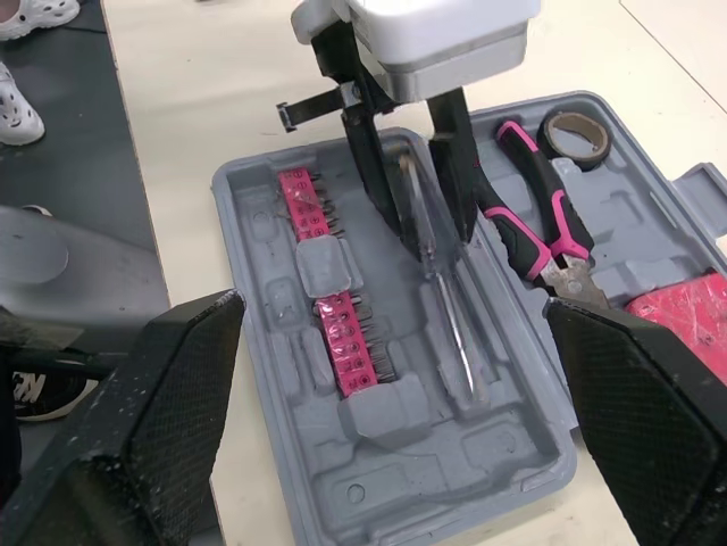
**Question:** In this picture, how far from the camera is the spot at pixel column 169, row 316 in millimeters?
**Answer:** Close to 77 mm.

**Question:** Tell me the distance from the camera to the spot at pixel column 556, row 338. (in millimeters)
**Answer:** The depth is 99 mm.

**Question:** Estimate the camera's range to the spot at pixel column 449, row 29. (in millimeters)
**Answer:** Somewhere near 111 mm.

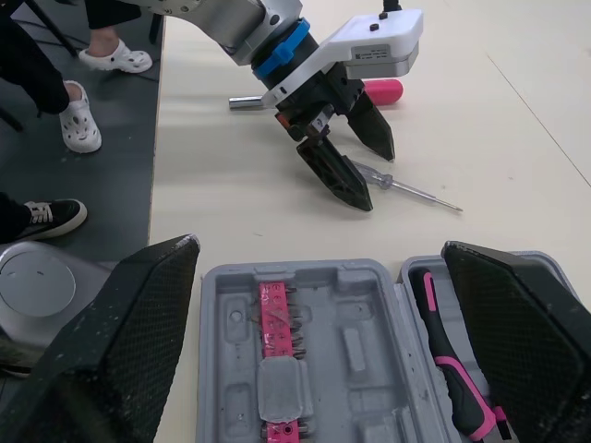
**Question:** In this picture, how far from the camera is the spot at pixel column 248, row 396 in millimeters?
**Answer:** Close to 195 mm.

**Question:** Tell me the distance from the camera to the spot at pixel column 220, row 107. (in millimeters)
**Answer:** The depth is 344 mm.

**Question:** Estimate the camera's range to the spot at pixel column 507, row 303. (in millimeters)
**Answer:** Somewhere near 72 mm.

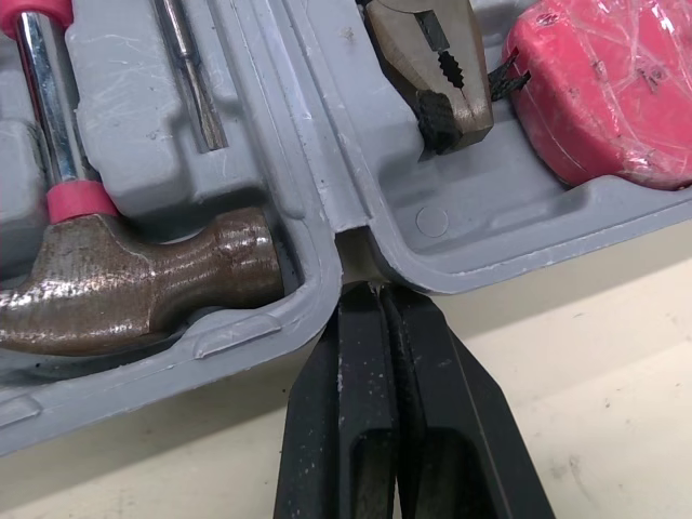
**Question:** In this picture, how far from the camera is the spot at pixel column 94, row 202 in millimeters?
**Answer:** Close to 87 mm.

**Question:** Tell me the distance from the camera to the spot at pixel column 670, row 77. (in millimeters)
**Answer:** The depth is 100 mm.

**Question:** Estimate the camera's range to the spot at pixel column 619, row 292. (in millimeters)
**Answer:** Somewhere near 102 mm.

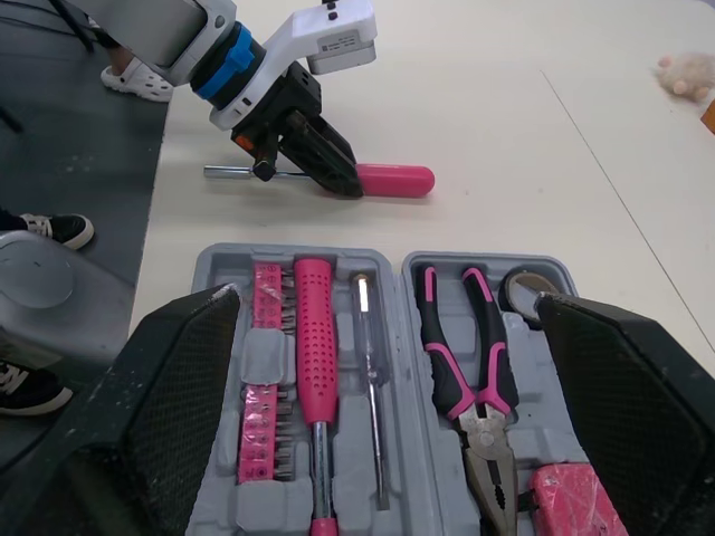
**Question:** In this picture, how far from the camera is the spot at pixel column 308, row 41 in millimeters?
**Answer:** Close to 254 mm.

**Question:** Tell me the distance from the camera to the spot at pixel column 163, row 150. (in millimeters)
**Answer:** The depth is 346 mm.

**Question:** Estimate the camera's range to the spot at pixel column 397, row 231. (in millimeters)
**Answer:** Somewhere near 319 mm.

